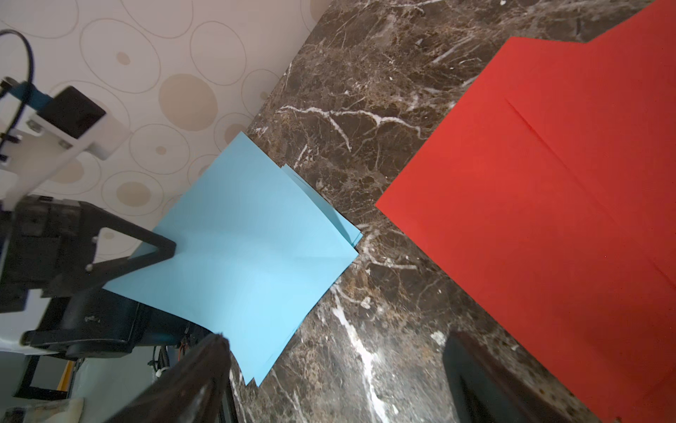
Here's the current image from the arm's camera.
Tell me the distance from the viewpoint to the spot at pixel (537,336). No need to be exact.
14 cm

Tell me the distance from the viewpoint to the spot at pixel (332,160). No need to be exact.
31 cm

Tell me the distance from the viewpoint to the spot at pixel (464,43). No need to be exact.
25 cm

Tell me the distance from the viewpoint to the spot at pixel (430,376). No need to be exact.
16 cm

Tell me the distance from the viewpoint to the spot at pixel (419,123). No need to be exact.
24 cm

